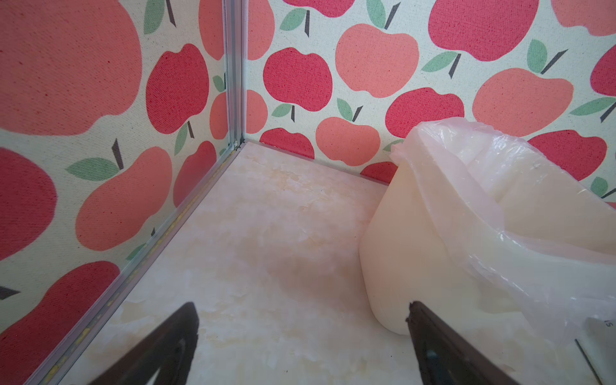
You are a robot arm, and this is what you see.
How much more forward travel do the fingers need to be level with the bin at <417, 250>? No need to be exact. 14 centimetres
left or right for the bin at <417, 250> Right
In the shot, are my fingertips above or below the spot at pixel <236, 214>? Below
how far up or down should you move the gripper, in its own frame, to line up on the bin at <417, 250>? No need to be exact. 9 centimetres down
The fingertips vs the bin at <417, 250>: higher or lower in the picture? Lower
